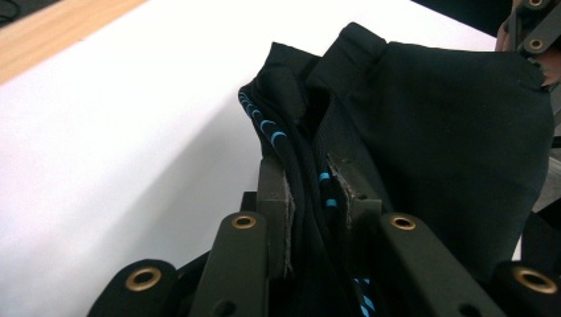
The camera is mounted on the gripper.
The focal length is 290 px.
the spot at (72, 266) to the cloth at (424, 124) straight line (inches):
9.7
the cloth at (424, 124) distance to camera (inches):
4.9
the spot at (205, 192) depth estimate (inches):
9.9
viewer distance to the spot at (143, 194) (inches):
9.5
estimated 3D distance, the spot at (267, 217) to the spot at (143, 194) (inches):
8.0
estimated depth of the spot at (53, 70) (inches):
11.4
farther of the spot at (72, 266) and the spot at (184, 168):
spot at (184, 168)
